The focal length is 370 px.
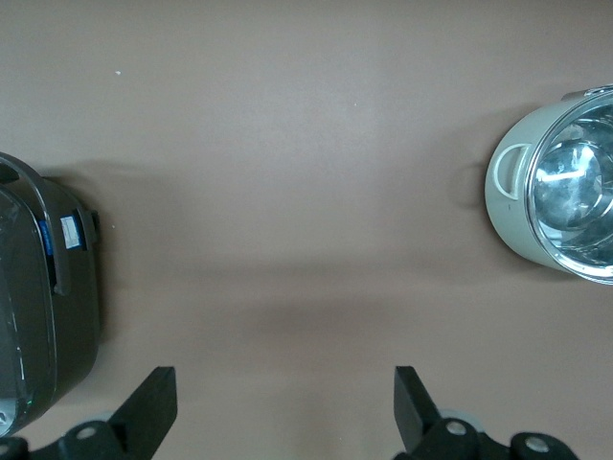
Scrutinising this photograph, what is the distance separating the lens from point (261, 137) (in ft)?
1.931

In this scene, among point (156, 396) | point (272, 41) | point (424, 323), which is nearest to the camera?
point (156, 396)

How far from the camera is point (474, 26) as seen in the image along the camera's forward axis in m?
0.556

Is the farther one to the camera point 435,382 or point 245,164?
point 435,382

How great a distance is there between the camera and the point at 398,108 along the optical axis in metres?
0.576

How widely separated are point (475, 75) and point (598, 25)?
0.187 meters

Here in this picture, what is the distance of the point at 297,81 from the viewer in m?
0.575

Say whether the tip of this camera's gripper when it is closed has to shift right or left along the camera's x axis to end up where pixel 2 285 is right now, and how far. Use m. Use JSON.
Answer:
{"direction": "left", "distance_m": 0.354}

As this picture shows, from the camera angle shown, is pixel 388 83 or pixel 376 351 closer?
pixel 388 83

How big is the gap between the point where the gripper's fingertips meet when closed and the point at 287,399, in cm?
53.5

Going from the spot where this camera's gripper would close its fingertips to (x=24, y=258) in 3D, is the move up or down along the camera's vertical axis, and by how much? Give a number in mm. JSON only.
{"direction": "up", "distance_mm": 32}

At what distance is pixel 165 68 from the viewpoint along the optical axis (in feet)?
1.896

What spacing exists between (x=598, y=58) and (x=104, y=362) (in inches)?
37.01

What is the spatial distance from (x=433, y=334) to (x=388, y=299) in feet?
0.324

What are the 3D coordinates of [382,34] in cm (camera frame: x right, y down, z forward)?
(11.1, -30.5, 56.2)

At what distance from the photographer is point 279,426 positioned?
656 millimetres

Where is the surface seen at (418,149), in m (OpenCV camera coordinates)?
(0.171, -0.133, 0.583)

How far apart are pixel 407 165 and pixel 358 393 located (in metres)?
0.395

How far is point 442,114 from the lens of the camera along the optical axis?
575 millimetres

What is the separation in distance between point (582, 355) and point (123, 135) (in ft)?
2.766

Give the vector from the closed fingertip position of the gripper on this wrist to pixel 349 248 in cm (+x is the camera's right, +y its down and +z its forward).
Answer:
(7.5, -3.9, 44.4)

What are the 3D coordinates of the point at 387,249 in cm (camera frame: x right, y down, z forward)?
(12.7, 2.5, 60.6)

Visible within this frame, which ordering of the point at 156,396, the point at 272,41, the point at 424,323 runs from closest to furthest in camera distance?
the point at 156,396, the point at 272,41, the point at 424,323

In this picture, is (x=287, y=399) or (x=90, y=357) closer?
(x=90, y=357)

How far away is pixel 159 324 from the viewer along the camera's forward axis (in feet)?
2.087

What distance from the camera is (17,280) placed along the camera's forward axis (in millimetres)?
450

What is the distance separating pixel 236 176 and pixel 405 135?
276 millimetres
